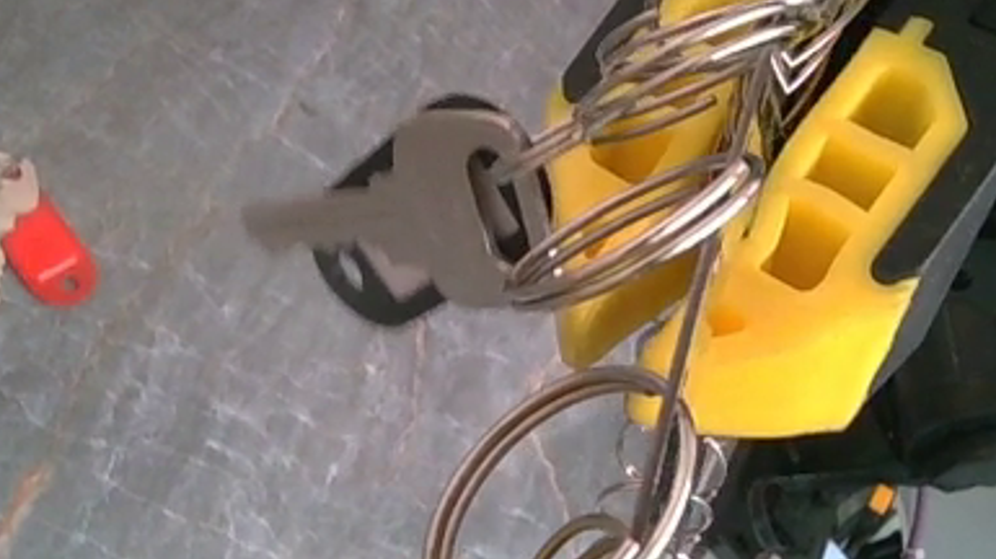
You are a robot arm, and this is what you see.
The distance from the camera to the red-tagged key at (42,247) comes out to 313 millimeters.
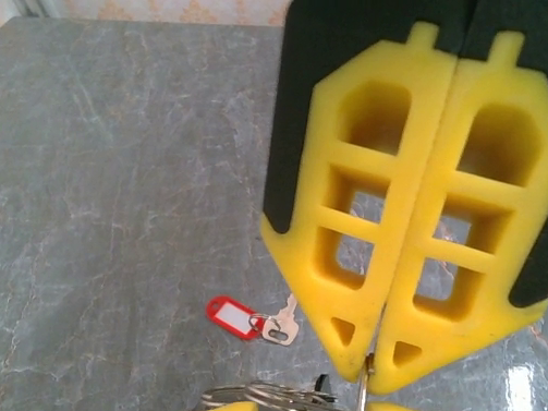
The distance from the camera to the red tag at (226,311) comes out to 320 millimeters.
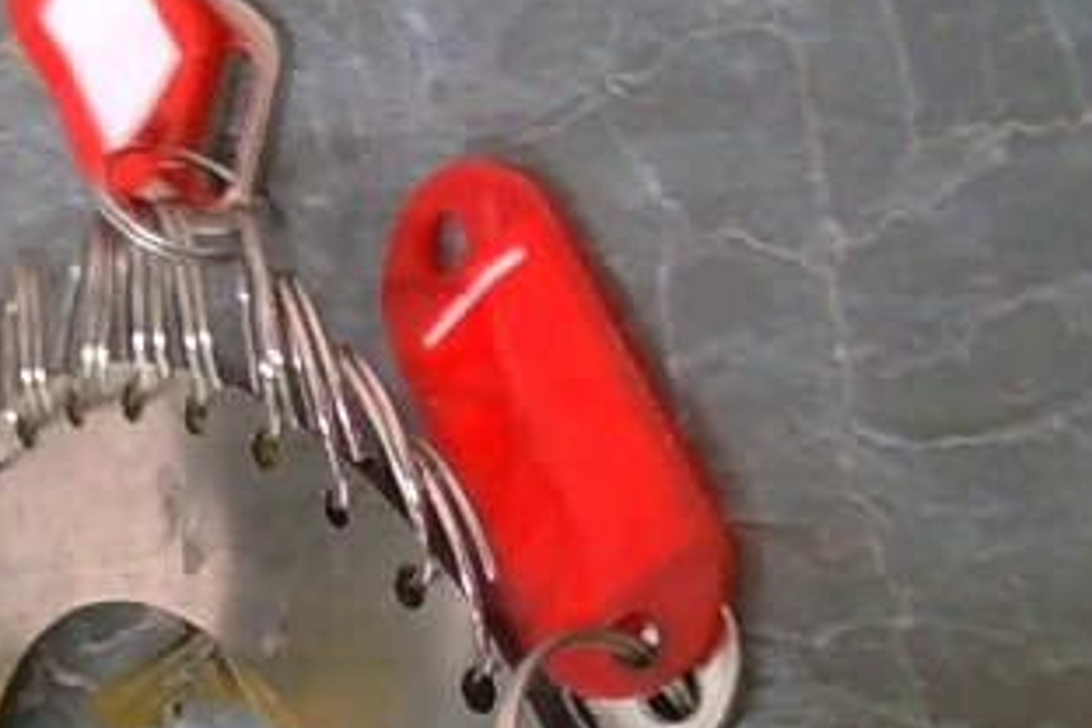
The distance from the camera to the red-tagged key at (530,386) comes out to 114 millimeters.
